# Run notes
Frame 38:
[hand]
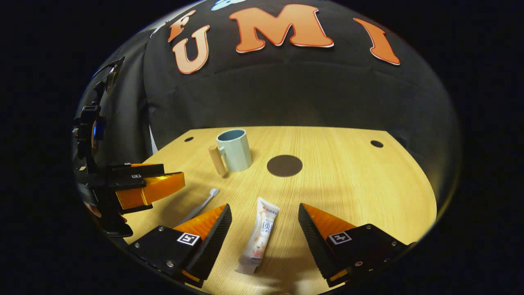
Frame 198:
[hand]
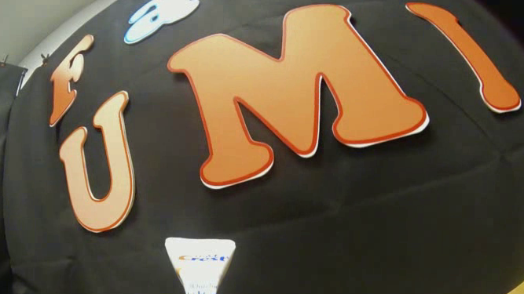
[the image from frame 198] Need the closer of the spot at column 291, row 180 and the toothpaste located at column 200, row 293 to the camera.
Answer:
the toothpaste located at column 200, row 293
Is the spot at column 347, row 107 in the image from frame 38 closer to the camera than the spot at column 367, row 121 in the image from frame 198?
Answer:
no
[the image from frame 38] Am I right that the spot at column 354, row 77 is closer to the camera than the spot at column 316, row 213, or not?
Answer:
no
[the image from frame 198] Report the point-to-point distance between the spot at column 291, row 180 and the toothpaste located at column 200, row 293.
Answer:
28.7 centimetres
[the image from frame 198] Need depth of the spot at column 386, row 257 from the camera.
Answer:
33.4 centimetres
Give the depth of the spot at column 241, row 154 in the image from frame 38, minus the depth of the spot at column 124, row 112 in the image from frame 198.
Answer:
-17.1 centimetres
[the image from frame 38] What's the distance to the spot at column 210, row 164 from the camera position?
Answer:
41.7 centimetres
